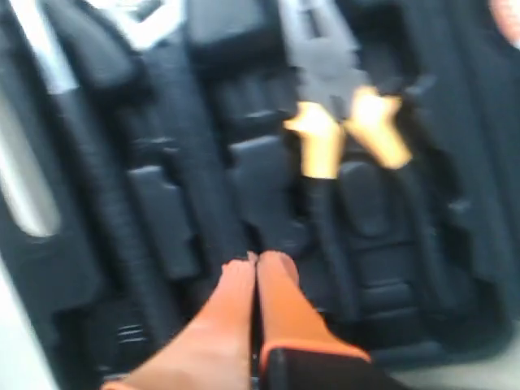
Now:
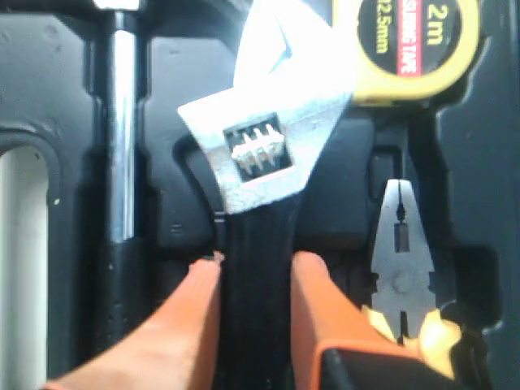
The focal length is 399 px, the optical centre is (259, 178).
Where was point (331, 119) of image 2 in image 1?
out of view
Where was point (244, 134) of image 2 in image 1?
out of view
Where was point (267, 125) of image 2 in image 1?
out of view
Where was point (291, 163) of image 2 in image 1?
out of view
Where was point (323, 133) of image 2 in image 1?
out of view
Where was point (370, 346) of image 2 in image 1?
on the gripper
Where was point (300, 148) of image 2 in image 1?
out of view
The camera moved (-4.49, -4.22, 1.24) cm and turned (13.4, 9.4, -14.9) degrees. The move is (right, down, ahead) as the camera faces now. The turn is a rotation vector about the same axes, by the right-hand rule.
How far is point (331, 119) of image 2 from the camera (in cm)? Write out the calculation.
In image 1: out of view, so can't triangulate
Depth by eye ≈ 10.3 cm
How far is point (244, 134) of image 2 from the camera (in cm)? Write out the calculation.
In image 1: out of view, so can't triangulate
Depth by eye ≈ 10.2 cm
